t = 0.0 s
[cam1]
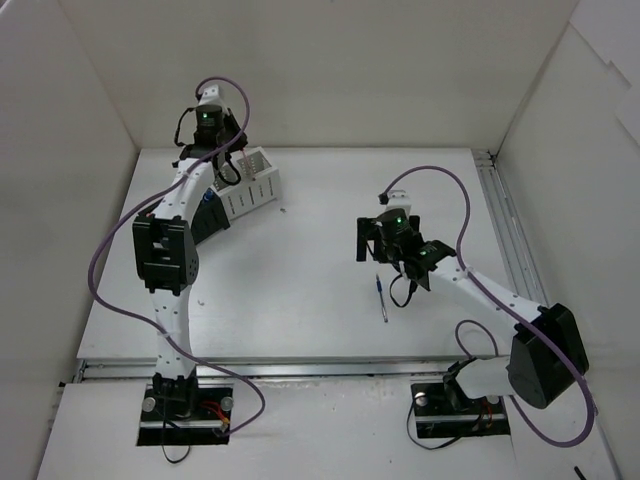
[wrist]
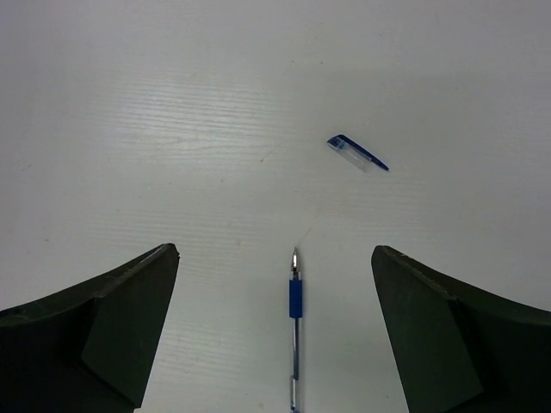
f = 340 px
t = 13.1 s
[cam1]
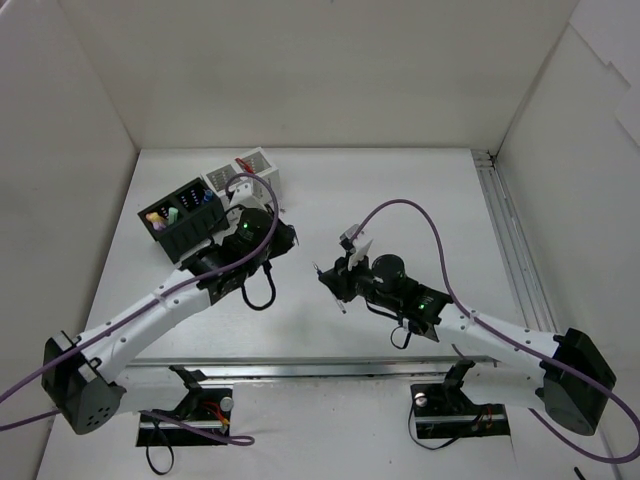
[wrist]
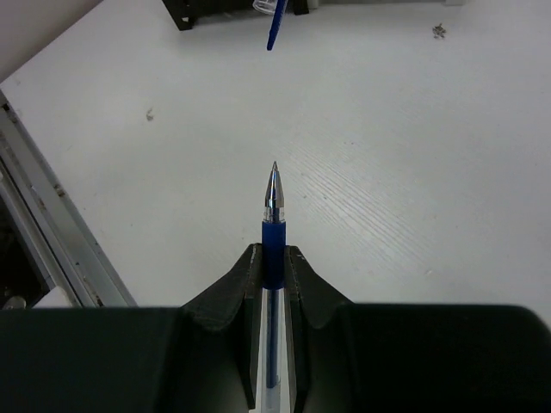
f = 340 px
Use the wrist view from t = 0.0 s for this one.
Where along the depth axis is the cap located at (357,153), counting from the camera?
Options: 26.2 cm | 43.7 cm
26.2 cm
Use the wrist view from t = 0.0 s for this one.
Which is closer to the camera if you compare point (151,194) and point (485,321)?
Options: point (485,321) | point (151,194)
point (485,321)
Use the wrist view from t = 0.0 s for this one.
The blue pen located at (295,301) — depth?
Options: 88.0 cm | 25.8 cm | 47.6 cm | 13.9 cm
25.8 cm
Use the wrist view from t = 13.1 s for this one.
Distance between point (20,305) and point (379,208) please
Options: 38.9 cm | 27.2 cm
38.9 cm
